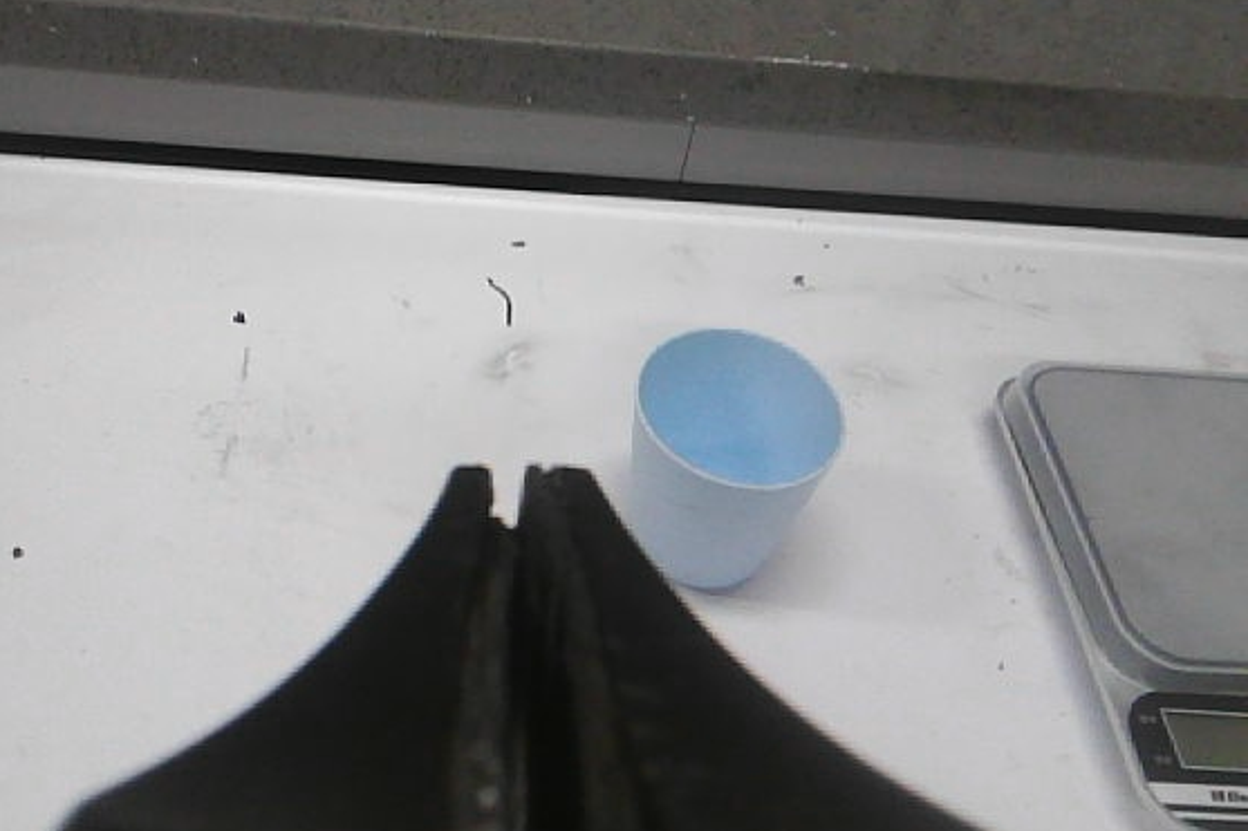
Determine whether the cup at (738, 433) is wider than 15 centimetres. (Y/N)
N
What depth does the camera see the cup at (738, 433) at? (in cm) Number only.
45.2
